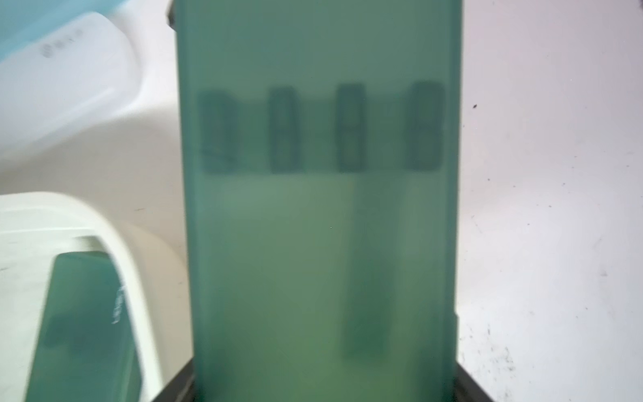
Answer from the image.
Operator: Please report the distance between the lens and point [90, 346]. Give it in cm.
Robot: Roughly 17 cm from the viewpoint.
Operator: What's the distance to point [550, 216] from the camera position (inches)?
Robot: About 8 in from the camera.
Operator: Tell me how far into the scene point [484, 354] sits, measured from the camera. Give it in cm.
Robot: About 19 cm.
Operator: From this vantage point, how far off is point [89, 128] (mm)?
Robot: Its depth is about 228 mm.
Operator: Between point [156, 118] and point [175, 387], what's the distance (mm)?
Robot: It comes to 213 mm.
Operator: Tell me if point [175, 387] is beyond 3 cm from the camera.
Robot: Yep
